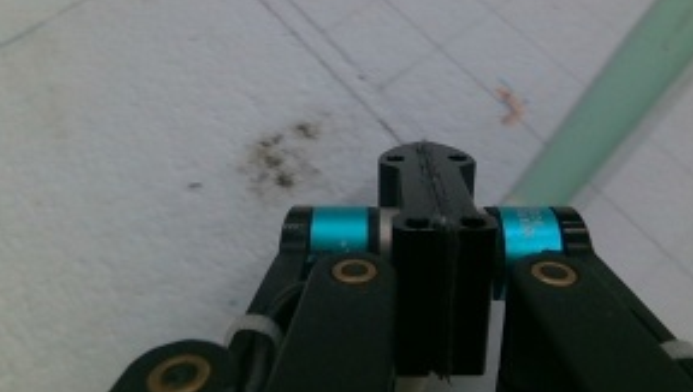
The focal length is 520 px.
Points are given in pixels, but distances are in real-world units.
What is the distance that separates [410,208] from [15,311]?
0.303 ft

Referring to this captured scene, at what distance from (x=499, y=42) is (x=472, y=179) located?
0.188 ft

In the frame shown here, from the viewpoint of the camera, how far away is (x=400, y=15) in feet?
0.459

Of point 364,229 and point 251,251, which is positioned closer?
point 364,229

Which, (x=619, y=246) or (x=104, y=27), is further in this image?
(x=104, y=27)

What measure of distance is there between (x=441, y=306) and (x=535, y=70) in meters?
0.080

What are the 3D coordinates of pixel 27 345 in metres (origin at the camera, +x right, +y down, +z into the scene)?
(-0.067, 0.031, 0.114)

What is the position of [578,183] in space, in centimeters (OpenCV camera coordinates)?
(5.3, -0.3, 11.7)

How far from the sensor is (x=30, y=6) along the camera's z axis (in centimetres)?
15.3

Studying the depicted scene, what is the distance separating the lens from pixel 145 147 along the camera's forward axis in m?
0.130

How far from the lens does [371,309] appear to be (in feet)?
0.202

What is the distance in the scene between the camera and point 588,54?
0.427 feet

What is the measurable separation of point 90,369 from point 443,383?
7.2cm

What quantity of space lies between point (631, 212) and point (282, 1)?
0.106 m

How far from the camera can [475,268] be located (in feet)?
0.244

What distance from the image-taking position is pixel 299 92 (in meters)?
0.133

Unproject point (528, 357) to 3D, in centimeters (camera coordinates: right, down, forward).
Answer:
(2.2, 2.0, 6.4)

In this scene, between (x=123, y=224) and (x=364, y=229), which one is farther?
(x=123, y=224)

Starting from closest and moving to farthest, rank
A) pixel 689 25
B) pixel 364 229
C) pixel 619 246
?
1. pixel 364 229
2. pixel 619 246
3. pixel 689 25

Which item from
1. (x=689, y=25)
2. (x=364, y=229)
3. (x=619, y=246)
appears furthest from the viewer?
(x=689, y=25)

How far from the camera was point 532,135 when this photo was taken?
12.3 cm

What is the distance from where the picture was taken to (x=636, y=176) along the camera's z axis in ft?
0.382

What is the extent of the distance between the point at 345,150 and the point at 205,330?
50mm
